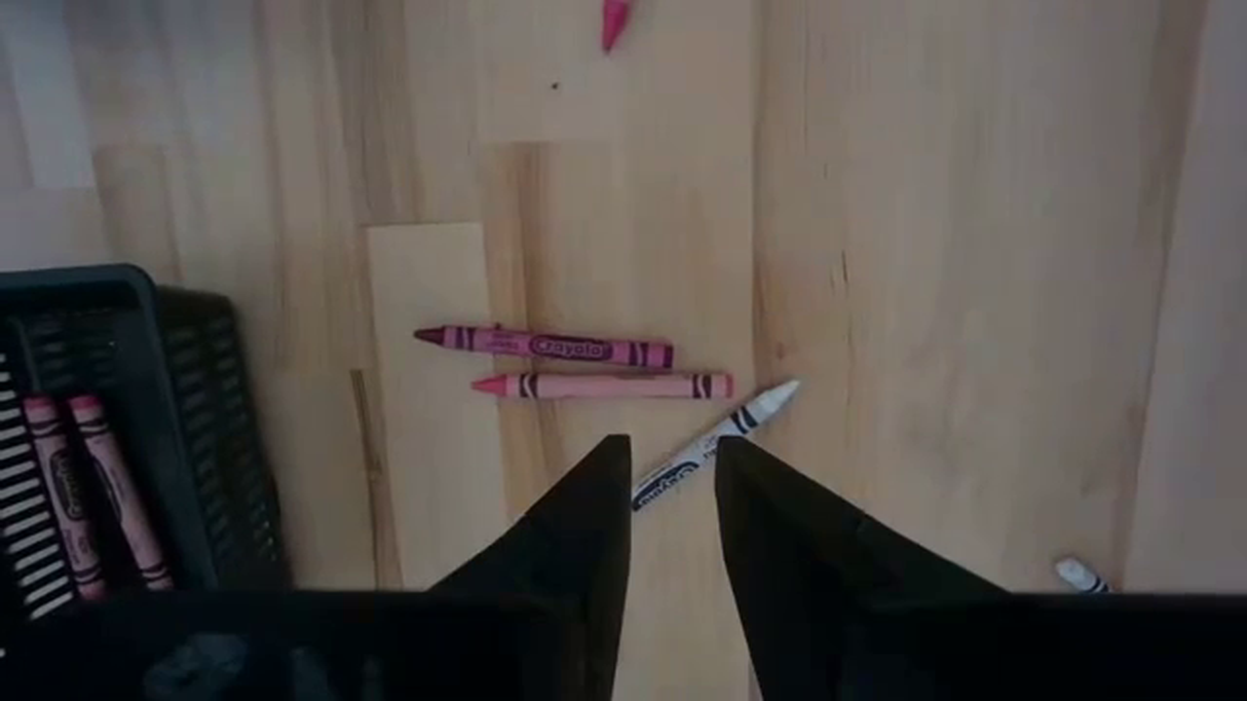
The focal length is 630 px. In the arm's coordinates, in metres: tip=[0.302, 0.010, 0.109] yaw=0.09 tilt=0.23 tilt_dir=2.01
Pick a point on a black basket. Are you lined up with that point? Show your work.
Black basket: at (119, 339)
Spot straight below the gripper: (683, 365)
Gap right in the image ~ -0.208 m
Gap up in the image ~ 0.010 m
Image right, in the arm's axes = (cos(yaw), sin(yaw)) = (cos(0.09), sin(0.09)) = (0.996, 0.090)
Image up, in the arm's axes = (-sin(yaw), cos(yaw)) = (-0.090, 0.996)
Move = gap right * image right + gap up * image up = -0.208 * (0.996, 0.090) + 0.010 * (-0.090, 0.996) = (-0.208, -0.009) m
Goal = tip + move = (0.302, 0.010) + (-0.208, -0.009) = (0.094, 0.001) m
Length of the move = sqrt((-0.208)**2 + (-0.009)**2) = 0.208 m
Lined up (within 0.02 m)? 0.208 >= 0.02, so no
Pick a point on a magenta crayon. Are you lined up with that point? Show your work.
Magenta crayon: at (643, 353)
Spot straight below the gripper: (683, 365)
Gap right in the image ~ -0.014 m
Gap up in the image ~ 0.005 m
Image right, in the arm's axes = (cos(yaw), sin(yaw)) = (cos(0.09), sin(0.09)) = (0.996, 0.090)
Image up, in the arm's axes = (-sin(yaw), cos(yaw)) = (-0.090, 0.996)
Move = gap right * image right + gap up * image up = -0.014 * (0.996, 0.090) + 0.005 * (-0.090, 0.996) = (-0.014, 0.004) m
Goal = tip + move = (0.302, 0.010) + (-0.014, 0.004) = (0.288, 0.014) m
Length of the move = sqrt((-0.014)**2 + 0.004**2) = 0.015 m
Lined up (within 0.02 m)? 0.015 < 0.02, so yes
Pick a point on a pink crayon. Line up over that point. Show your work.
Pink crayon: at (530, 386)
Spot straight below the gripper: (683, 365)
Gap right in the image ~ -0.054 m
Gap up in the image ~ -0.007 m
Image right, in the arm's axes = (cos(yaw), sin(yaw)) = (cos(0.09), sin(0.09)) = (0.996, 0.090)
Image up, in the arm's axes = (-sin(yaw), cos(yaw)) = (-0.090, 0.996)
Move = gap right * image right + gap up * image up = -0.054 * (0.996, 0.090) + (-0.007) * (-0.090, 0.996) = (-0.053, -0.012) m
Goal = tip + move = (0.302, 0.010) + (-0.053, -0.012) = (0.249, -0.002) m
Length of the move = sqrt((-0.053)**2 + (-0.012)**2) = 0.054 m
Already lined up (within 0.02 m)? 0.054 >= 0.02, so no
